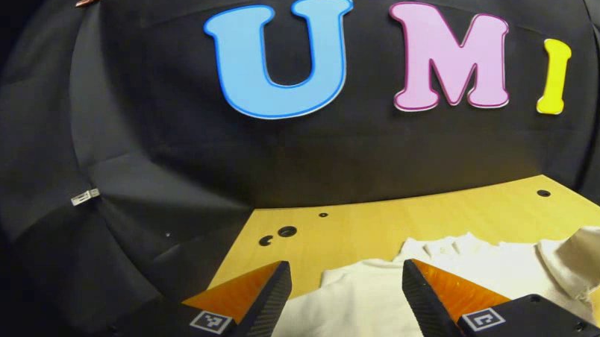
Give me the depth of the point at <428, 282>. Give it in millimetres. A rough figure will do.
Answer:
101 millimetres
Estimate the true distance between the point at <216, 233> and the point at <152, 73>. Give it in millimetres. A rough figure will do.
Answer:
582 millimetres
Which is at less depth: the point at <216, 233> or the point at <351, 303>?
Answer:
the point at <351, 303>
